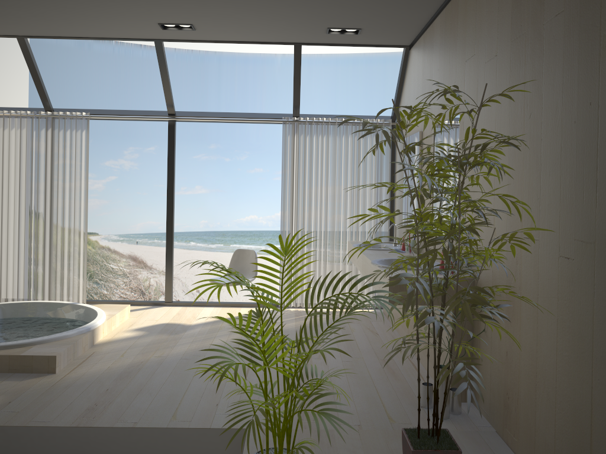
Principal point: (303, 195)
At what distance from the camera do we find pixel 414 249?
242cm

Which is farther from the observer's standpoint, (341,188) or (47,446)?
(341,188)

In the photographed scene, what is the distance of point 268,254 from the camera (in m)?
16.1

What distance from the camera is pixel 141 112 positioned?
580cm

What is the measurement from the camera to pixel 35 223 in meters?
5.68

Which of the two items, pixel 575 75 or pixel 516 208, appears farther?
pixel 575 75

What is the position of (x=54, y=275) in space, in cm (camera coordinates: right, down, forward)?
(-270, 87, 569)

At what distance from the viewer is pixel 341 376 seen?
366 cm

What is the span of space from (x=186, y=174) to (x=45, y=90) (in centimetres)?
1027

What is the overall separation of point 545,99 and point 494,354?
56.1 inches

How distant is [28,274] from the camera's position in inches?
224

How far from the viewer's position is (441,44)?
160 inches

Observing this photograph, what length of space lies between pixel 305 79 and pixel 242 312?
11.5 metres

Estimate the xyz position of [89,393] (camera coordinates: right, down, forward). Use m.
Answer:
(-1.33, 1.24, 3.27)

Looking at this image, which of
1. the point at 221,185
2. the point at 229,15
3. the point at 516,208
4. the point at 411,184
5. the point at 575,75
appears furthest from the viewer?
the point at 221,185

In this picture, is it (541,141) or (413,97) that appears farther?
(413,97)

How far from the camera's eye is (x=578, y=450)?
6.72ft

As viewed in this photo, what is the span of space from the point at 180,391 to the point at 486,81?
106 inches

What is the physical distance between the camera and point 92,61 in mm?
14722

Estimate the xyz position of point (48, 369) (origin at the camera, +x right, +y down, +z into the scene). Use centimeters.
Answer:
(-175, 120, 361)

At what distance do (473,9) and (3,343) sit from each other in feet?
13.0

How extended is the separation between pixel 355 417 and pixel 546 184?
1.67 m

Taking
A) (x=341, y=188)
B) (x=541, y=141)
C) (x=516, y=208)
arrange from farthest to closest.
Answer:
1. (x=341, y=188)
2. (x=541, y=141)
3. (x=516, y=208)
